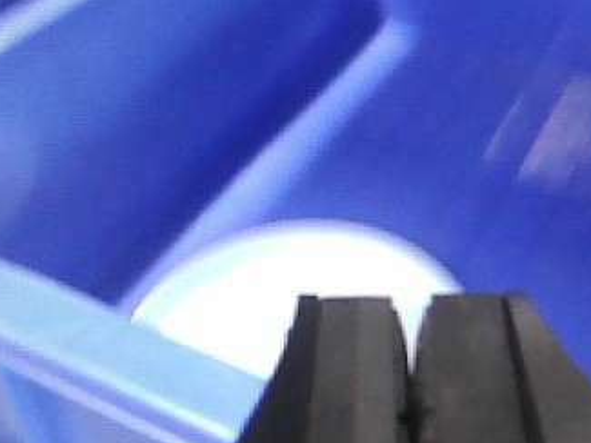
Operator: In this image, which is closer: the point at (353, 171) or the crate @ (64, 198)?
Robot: The crate @ (64, 198).
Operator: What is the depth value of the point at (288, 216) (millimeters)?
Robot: ~580 mm.
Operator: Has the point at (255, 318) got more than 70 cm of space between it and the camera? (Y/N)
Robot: N.
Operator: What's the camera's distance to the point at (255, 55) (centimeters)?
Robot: ~60.1 cm.
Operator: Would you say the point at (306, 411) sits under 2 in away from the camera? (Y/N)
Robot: N.
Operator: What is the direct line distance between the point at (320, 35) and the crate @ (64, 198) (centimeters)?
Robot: ~25.3 cm.
